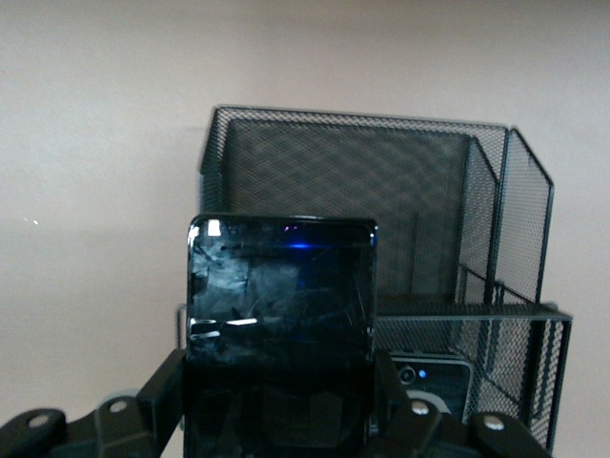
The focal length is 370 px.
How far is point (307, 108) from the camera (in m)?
0.35
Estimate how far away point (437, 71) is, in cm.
36.1
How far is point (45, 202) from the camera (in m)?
0.34
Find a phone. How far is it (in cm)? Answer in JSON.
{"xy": [280, 301], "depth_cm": 14.0}
